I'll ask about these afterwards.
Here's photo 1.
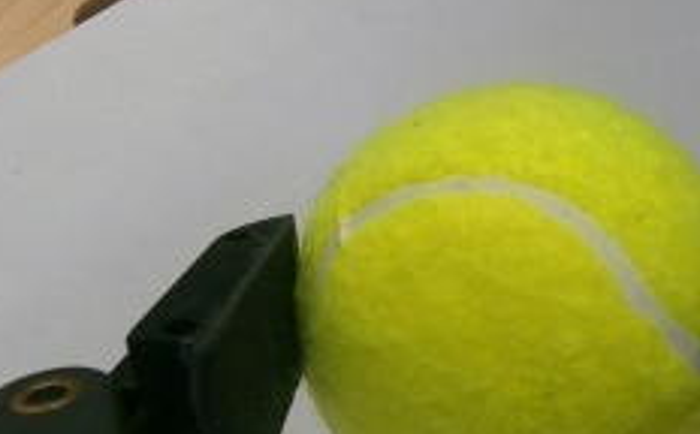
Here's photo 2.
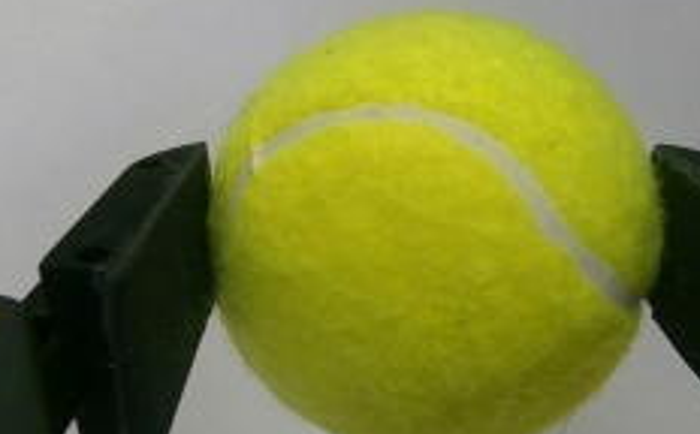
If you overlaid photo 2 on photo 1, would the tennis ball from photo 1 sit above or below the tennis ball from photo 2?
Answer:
below
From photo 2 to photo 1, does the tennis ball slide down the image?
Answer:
yes
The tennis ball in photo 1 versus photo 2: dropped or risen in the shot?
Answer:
dropped
